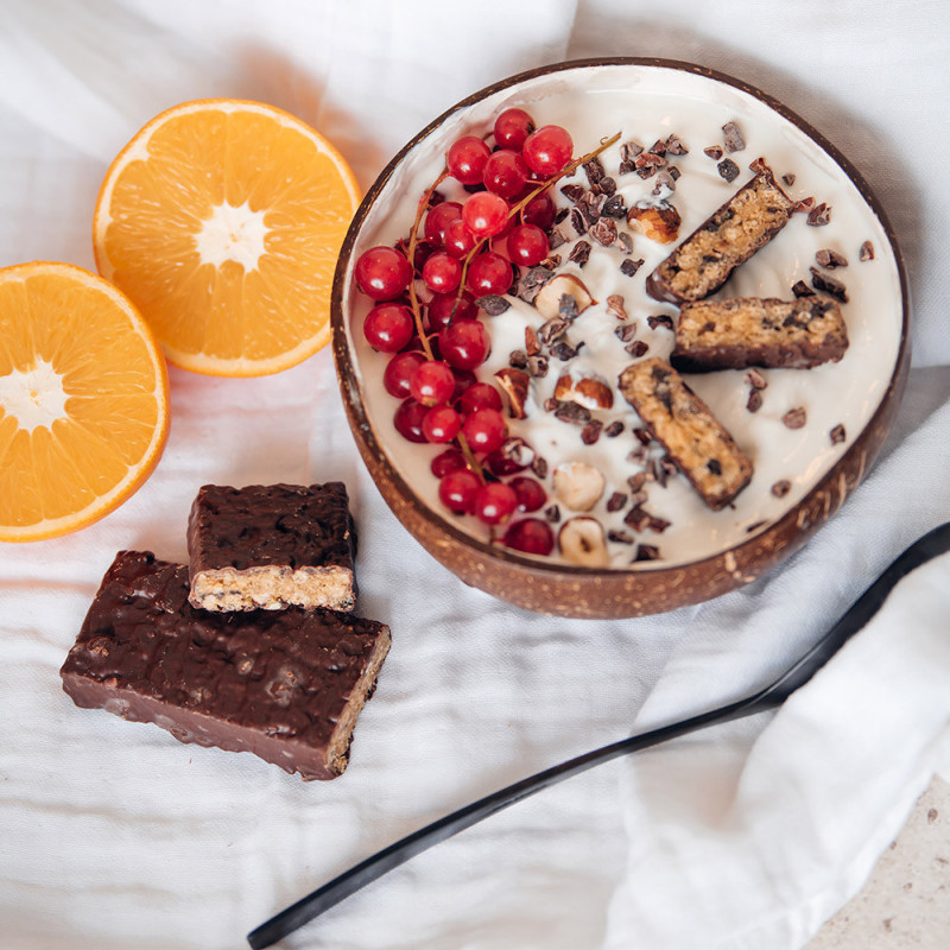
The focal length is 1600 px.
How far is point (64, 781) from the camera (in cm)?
40.6
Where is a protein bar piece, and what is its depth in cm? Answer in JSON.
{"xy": [226, 667], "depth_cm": 39.4}
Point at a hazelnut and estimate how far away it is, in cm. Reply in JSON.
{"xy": [559, 291], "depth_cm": 37.5}
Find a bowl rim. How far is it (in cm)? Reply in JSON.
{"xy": [634, 569], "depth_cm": 34.6}
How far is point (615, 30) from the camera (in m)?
0.433
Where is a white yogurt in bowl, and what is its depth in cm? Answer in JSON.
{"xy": [603, 355], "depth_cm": 37.3}
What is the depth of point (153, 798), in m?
0.402
